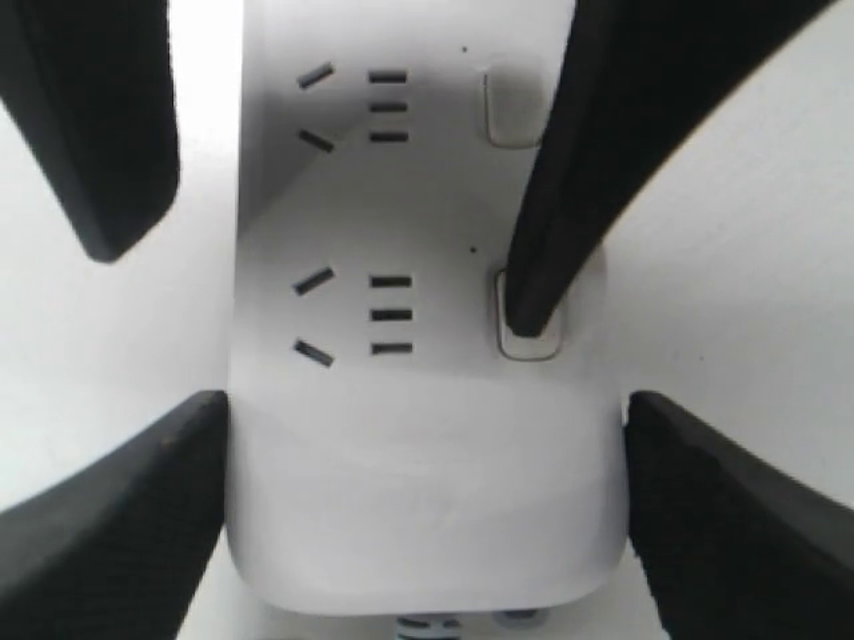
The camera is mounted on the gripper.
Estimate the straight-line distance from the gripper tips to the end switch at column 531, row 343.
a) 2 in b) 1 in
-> b)
